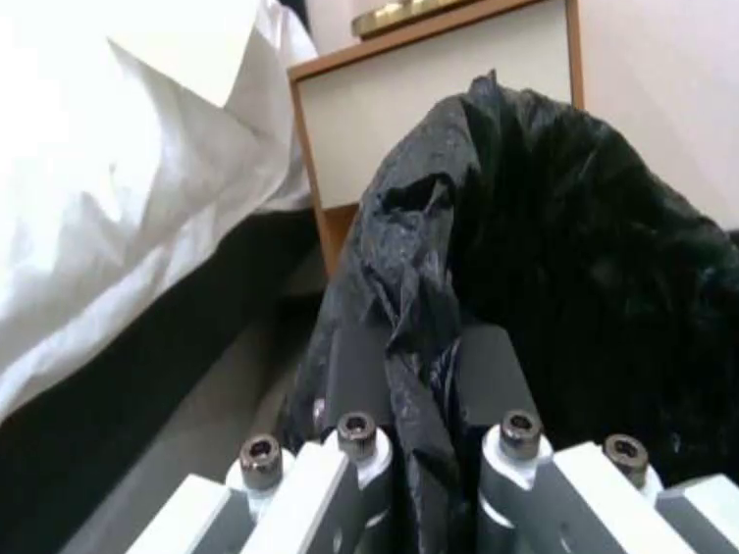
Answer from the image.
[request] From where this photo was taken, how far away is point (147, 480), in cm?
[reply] Around 53.3 centimeters.
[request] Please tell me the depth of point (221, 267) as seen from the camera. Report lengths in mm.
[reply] The camera is 647 millimeters from point (221, 267).
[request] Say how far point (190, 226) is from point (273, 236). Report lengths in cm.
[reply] About 25.0 centimeters, straight-line.
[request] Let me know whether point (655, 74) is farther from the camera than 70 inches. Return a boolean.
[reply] false
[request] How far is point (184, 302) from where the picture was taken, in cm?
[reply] Depth: 57.6 centimeters.
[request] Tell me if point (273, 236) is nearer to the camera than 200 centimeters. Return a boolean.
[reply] true
